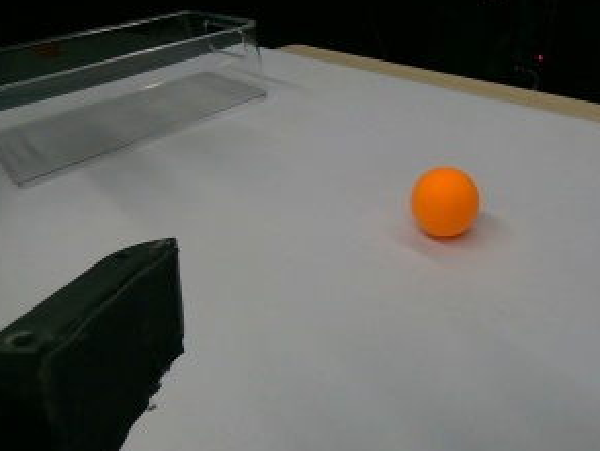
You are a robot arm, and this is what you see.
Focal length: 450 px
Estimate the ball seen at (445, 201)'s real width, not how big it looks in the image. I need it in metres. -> 0.039 m
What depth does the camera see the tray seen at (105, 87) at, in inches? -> 14.6 in
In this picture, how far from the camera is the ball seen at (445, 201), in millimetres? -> 248 mm
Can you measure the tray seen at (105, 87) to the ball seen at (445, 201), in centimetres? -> 30.4 cm
